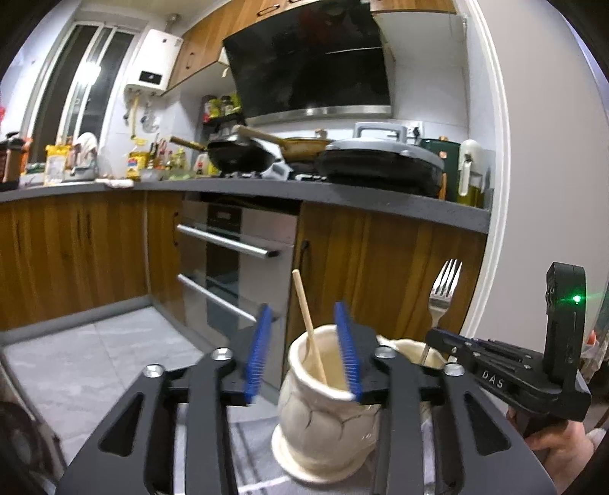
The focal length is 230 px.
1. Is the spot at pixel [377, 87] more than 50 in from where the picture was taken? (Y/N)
N.
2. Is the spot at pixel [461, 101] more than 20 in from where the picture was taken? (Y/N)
Y.
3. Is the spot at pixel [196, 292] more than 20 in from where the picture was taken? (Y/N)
Y.
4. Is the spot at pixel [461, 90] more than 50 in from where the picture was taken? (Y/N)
N.
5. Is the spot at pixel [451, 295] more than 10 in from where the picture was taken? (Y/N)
N.
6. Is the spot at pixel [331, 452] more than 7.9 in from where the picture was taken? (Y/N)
N.
